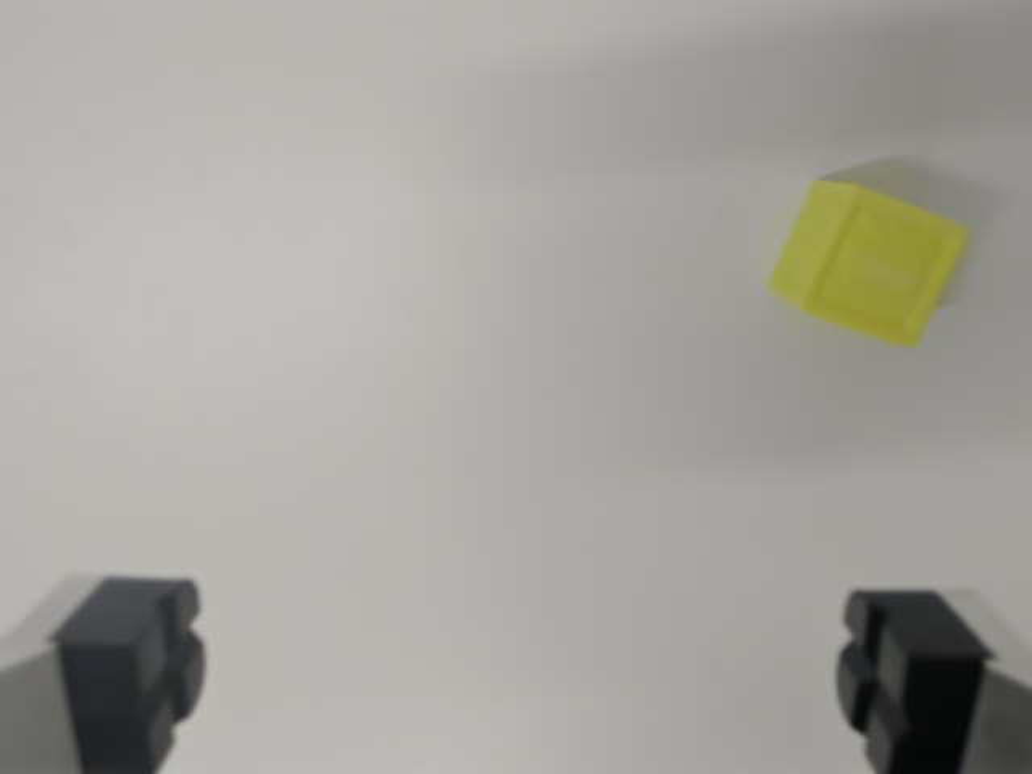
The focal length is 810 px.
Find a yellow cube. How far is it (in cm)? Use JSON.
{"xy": [868, 262], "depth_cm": 33.9}
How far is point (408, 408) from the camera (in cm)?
42.0
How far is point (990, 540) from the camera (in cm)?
43.0
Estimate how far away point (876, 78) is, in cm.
36.7
